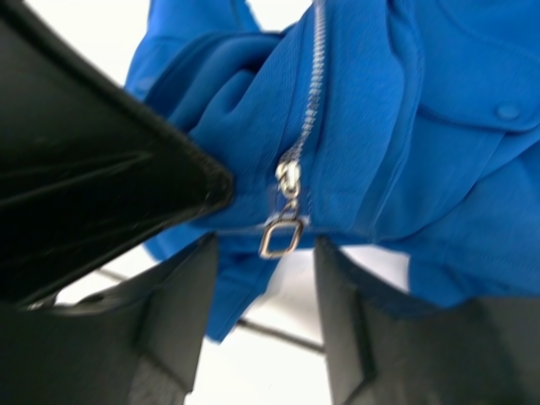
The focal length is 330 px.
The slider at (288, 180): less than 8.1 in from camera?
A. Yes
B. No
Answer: A
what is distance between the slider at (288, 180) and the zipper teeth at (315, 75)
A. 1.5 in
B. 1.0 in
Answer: A
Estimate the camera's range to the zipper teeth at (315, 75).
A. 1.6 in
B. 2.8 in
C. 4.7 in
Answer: C
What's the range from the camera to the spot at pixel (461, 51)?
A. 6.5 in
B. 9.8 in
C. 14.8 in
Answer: B
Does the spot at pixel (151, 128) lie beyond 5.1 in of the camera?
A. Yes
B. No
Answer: B
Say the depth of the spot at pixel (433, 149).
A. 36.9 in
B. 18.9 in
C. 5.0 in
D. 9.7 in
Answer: D
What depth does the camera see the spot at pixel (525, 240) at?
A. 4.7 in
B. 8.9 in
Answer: B
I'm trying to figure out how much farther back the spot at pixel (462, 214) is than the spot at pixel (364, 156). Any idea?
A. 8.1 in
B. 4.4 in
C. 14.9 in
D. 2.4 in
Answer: B
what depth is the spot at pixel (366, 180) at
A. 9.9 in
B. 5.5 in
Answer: B
